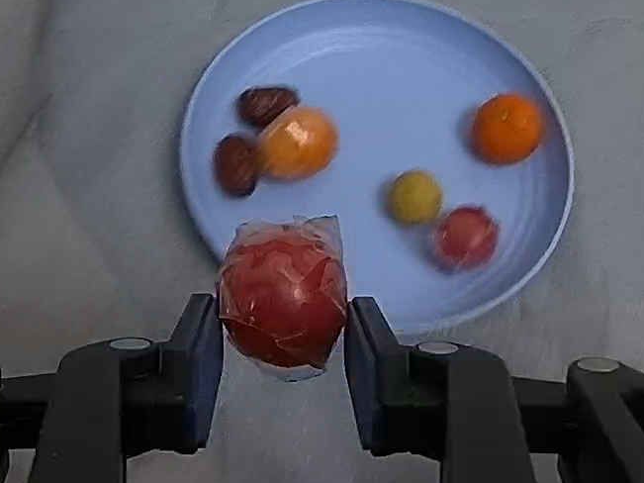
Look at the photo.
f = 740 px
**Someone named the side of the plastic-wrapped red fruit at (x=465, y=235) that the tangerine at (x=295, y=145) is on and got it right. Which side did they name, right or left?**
left

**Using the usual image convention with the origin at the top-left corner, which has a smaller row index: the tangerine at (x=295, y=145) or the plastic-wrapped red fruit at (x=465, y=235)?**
the tangerine

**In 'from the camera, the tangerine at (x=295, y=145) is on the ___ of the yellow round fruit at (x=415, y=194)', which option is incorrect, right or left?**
right

